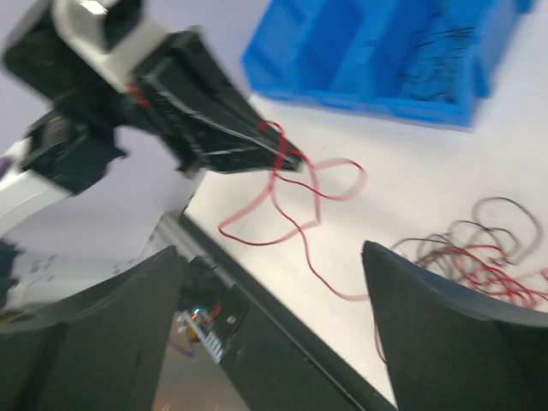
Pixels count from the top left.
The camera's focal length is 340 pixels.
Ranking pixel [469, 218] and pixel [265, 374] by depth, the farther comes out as pixel [265, 374].
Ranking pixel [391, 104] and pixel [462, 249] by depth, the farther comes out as pixel [391, 104].
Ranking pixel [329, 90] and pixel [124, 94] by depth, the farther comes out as pixel [329, 90].
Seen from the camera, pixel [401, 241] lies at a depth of forty-eight centimetres.
